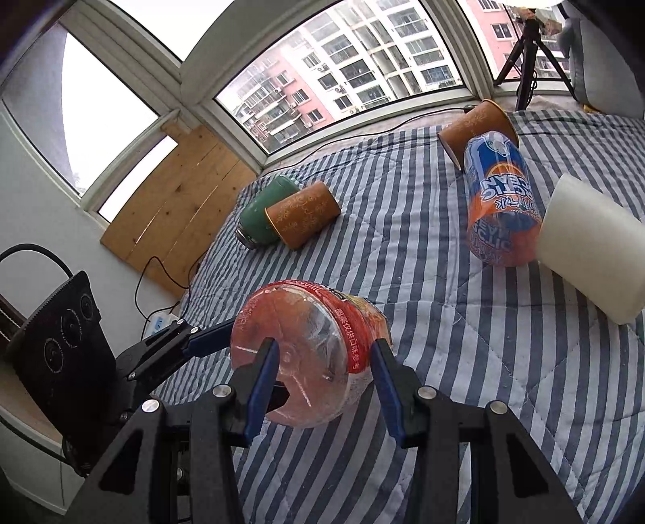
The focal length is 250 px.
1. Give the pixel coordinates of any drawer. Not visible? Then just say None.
None
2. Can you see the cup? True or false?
true
